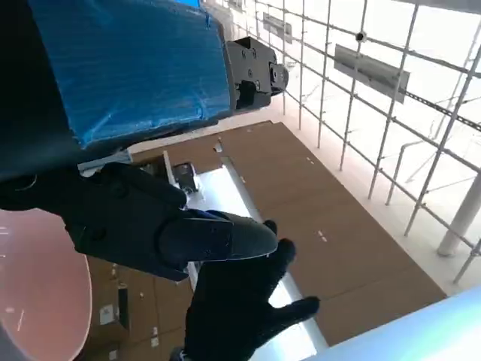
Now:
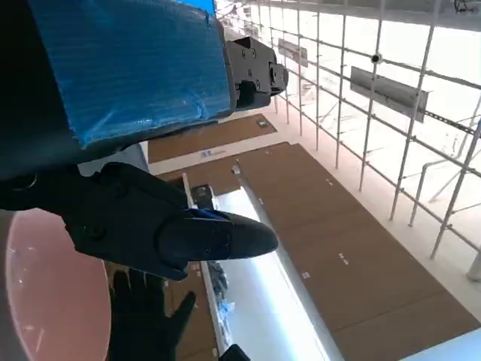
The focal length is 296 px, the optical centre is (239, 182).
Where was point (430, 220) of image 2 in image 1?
[405, 199]
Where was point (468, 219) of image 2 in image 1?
[441, 198]
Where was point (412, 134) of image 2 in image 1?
[393, 115]
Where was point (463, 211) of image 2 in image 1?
[437, 191]
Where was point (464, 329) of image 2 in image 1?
[432, 300]
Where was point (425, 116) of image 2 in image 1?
[406, 97]
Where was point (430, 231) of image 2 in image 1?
[405, 209]
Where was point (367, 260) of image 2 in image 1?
[344, 237]
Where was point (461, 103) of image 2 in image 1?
[440, 84]
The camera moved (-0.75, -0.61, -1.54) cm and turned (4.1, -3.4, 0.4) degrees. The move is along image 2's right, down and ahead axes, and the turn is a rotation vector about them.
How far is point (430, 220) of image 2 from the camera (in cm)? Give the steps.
Match in image 1: (405, 199)
Lens distortion: small
Corrected for the turn = (405, 199) rotated by (-4.1, 3.4, -0.4) degrees = (430, 220)
Parallax in x = 430 − 430 = 0 px, too small to triangulate
Depth by eye ≈ 304.6 cm
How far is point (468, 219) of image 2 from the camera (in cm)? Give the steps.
Match in image 1: (441, 198)
Lens distortion: small
Corrected for the turn = (441, 198) rotated by (-4.1, 3.4, -0.4) degrees = (470, 219)
Parallax in x = 470 − 468 = 2 px, too small to triangulate
Depth by eye ≈ 277.6 cm
